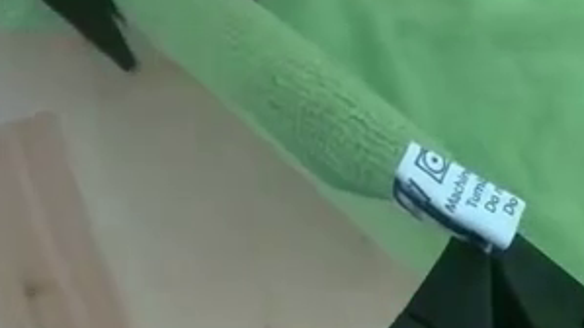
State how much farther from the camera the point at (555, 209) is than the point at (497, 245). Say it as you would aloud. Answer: eighteen centimetres
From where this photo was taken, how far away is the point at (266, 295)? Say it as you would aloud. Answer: twenty-five centimetres
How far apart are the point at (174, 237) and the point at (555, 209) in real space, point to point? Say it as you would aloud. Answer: sixteen centimetres
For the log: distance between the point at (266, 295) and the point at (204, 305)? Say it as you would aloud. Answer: two centimetres
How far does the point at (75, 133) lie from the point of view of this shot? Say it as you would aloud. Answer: twenty-four centimetres
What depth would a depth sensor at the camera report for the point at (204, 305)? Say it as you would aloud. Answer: twenty-five centimetres
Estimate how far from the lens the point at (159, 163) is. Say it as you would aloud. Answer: twenty-five centimetres
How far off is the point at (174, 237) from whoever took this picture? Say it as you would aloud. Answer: twenty-five centimetres
